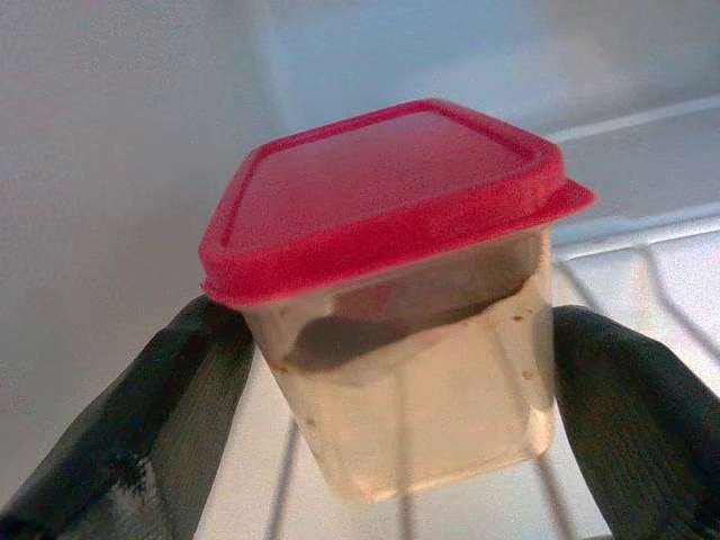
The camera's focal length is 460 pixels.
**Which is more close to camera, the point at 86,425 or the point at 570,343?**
The point at 86,425.

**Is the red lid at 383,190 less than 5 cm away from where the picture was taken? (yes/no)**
No.

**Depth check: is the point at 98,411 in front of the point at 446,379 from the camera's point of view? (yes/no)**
Yes.

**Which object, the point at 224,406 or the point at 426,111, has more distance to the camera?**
It would be the point at 426,111.

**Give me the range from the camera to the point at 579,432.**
It's about 8.4 cm away.

